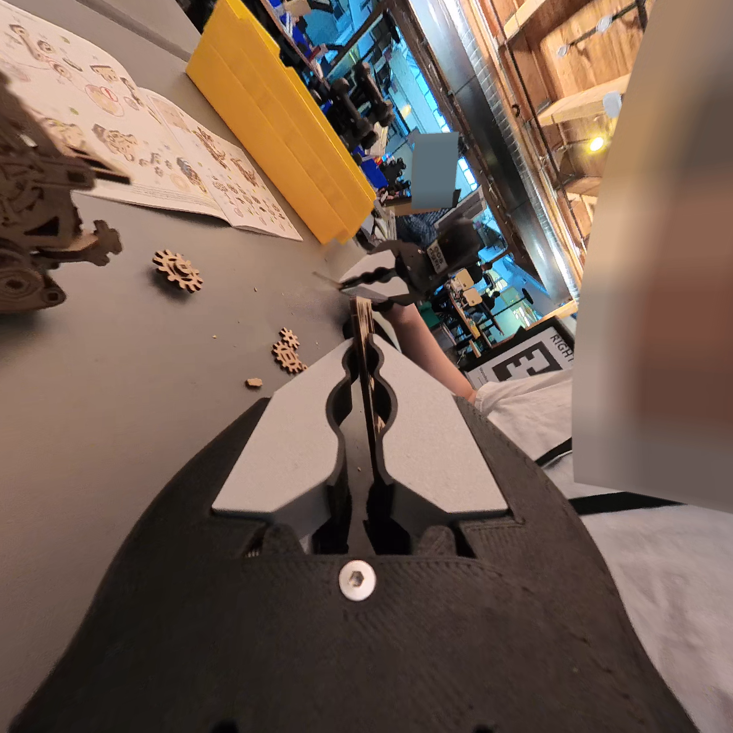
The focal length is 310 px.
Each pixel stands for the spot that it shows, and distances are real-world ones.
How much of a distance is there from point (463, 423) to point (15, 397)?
148 mm

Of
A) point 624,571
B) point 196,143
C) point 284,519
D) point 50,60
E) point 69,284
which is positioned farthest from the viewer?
point 196,143

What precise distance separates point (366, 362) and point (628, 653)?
9.9cm

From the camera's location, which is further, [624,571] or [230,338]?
[624,571]

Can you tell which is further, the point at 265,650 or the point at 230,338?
the point at 230,338

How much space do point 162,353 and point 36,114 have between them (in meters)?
0.153

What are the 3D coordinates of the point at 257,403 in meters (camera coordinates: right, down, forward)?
(-0.033, 0.011, 0.094)

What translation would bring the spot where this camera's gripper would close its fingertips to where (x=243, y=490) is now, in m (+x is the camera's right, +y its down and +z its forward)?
(-0.027, 0.042, -0.084)

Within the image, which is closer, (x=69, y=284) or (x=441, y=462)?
(x=441, y=462)

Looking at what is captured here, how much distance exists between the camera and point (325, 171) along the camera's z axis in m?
0.433

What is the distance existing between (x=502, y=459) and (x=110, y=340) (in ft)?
0.554

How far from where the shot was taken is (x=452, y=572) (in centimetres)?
5.1

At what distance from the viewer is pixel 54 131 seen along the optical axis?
0.175m

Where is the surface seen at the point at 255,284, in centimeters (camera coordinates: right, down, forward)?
(-9.7, -7.1, 26.9)

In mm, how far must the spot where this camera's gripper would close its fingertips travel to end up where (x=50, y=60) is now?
274

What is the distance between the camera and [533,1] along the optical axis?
3.457 m

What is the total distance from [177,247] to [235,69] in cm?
33.5

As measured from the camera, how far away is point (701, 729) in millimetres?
185

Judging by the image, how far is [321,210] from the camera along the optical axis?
466 millimetres

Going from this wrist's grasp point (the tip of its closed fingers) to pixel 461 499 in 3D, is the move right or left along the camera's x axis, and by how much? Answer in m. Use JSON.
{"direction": "right", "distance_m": 0.021}

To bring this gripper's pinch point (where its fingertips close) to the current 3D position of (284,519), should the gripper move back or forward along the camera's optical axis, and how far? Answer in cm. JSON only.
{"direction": "back", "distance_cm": 8.8}

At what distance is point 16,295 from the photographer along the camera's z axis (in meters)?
0.097

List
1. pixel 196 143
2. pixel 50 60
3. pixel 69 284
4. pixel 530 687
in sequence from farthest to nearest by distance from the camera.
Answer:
pixel 196 143 > pixel 50 60 > pixel 69 284 > pixel 530 687

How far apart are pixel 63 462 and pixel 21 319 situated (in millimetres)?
59

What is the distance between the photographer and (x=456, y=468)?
0.073m

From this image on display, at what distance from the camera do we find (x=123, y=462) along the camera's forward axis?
0.121m

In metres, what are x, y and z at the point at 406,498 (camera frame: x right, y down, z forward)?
(0.009, 0.029, 0.068)
